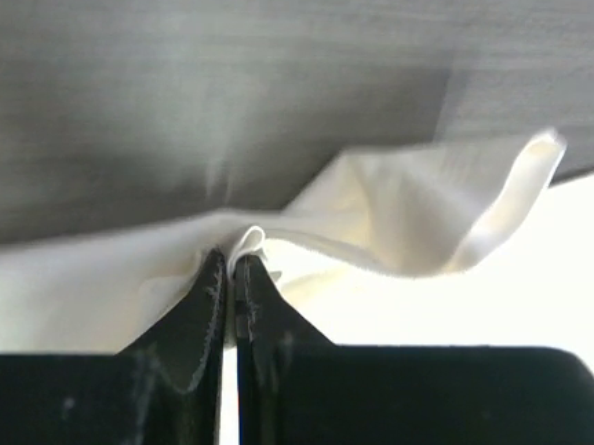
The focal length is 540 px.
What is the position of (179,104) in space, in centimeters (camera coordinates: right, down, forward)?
(-2.9, -3.0, 13.2)

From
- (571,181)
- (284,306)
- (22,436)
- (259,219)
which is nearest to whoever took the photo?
(22,436)

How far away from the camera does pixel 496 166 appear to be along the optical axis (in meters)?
0.18

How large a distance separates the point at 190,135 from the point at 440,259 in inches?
3.76

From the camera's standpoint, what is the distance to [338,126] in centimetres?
16.6

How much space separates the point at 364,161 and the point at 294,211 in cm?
2.8

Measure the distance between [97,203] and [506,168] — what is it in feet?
0.42

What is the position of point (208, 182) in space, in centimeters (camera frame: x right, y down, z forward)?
(-2.5, -1.1, 14.9)

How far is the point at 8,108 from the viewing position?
4.31 inches

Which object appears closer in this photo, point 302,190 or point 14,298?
point 14,298

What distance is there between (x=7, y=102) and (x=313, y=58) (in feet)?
0.26

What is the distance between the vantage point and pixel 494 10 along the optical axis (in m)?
0.18

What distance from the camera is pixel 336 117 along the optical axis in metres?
0.16

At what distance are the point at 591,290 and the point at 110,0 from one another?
1.107 ft

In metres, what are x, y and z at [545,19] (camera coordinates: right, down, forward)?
(0.088, -0.072, 0.196)

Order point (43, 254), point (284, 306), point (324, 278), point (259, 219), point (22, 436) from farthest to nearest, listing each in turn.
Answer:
point (324, 278) > point (259, 219) > point (43, 254) > point (284, 306) > point (22, 436)

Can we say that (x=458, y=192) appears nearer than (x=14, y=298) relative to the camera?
No

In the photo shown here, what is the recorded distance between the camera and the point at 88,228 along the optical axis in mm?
135

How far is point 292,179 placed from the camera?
0.546 feet

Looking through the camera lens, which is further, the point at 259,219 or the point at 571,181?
the point at 571,181

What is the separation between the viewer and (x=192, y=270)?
6.18 inches

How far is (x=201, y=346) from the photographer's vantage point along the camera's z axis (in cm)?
8.2

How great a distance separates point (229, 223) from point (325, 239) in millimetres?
36
